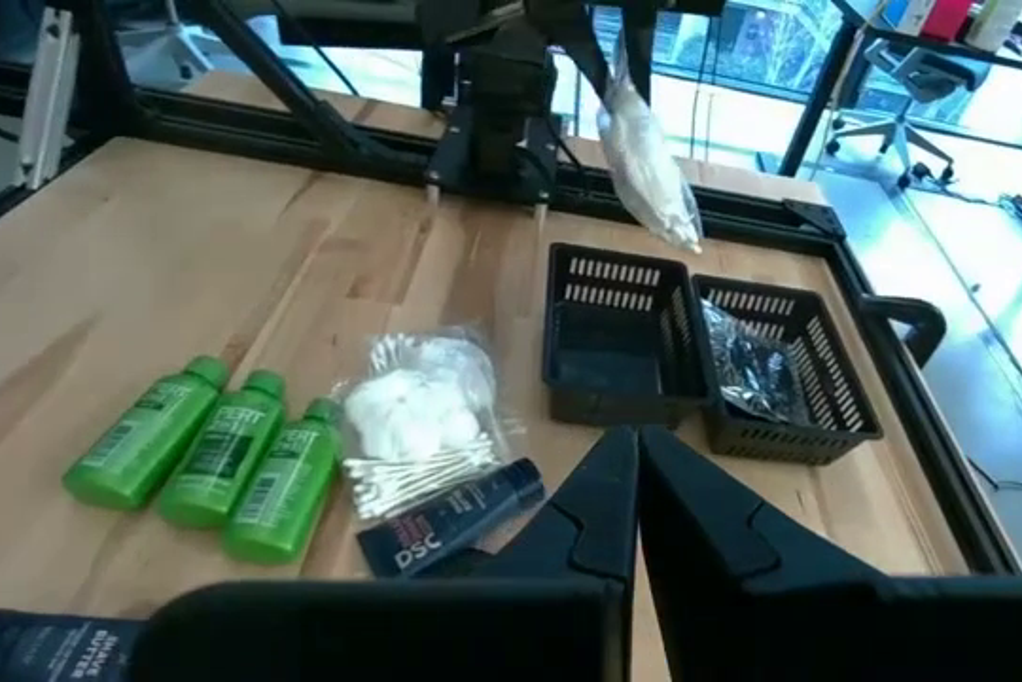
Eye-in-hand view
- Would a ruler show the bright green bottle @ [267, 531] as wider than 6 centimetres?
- no
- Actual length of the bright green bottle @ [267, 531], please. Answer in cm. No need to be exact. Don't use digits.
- ten centimetres
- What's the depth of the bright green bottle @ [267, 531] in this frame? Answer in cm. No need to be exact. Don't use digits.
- thirty-one centimetres
